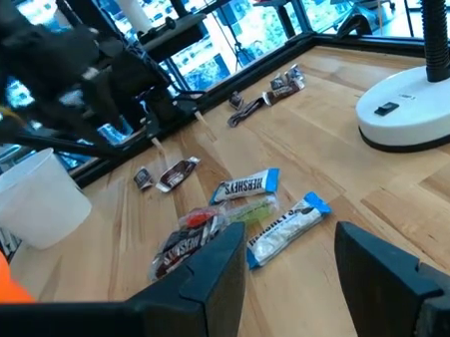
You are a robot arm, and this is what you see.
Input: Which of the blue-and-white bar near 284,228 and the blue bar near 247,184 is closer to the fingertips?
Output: the blue-and-white bar
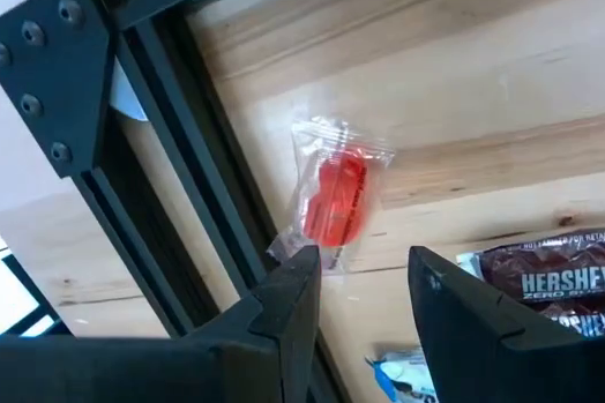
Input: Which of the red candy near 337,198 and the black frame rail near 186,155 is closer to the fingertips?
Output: the red candy
